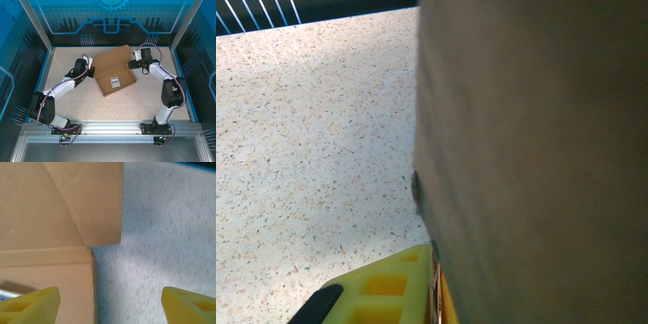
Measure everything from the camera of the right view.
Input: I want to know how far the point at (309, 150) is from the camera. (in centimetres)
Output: 27.4
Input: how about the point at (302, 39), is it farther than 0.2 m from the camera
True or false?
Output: True.
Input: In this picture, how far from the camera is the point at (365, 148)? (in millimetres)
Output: 282
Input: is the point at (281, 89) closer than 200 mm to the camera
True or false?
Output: False.
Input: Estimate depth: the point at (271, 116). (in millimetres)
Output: 290
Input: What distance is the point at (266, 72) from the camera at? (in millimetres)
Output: 318
